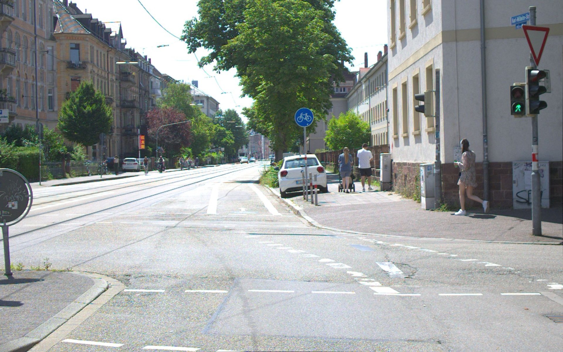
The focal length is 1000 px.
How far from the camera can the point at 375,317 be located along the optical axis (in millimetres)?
9621

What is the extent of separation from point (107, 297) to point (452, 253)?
6482 millimetres

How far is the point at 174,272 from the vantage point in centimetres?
1293

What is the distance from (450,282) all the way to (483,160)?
9838 mm

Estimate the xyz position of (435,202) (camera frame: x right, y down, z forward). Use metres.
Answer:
(3.69, 0.71, 23.80)

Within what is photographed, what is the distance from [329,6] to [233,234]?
148 ft

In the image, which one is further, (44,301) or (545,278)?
(545,278)

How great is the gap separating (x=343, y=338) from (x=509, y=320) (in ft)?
6.12

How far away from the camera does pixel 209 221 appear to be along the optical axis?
914 inches

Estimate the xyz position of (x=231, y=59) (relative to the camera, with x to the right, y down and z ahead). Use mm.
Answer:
(-3156, -7391, 65897)

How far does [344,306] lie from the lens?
10.4m

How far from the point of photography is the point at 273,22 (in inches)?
2029

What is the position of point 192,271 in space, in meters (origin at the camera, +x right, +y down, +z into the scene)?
(-1.13, 1.28, 13.02)

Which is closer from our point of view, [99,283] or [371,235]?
[99,283]

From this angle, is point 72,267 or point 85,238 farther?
point 85,238

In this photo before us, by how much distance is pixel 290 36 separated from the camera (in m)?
50.9

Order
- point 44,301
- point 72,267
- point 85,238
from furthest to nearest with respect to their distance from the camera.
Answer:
point 85,238 > point 72,267 > point 44,301

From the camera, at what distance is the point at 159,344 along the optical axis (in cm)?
829

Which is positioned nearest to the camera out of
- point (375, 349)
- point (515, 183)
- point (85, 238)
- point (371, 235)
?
point (375, 349)

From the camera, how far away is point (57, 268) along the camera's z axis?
12646mm

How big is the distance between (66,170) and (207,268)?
199ft

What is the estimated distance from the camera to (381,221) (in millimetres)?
22757

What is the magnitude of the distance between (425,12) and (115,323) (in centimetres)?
2091
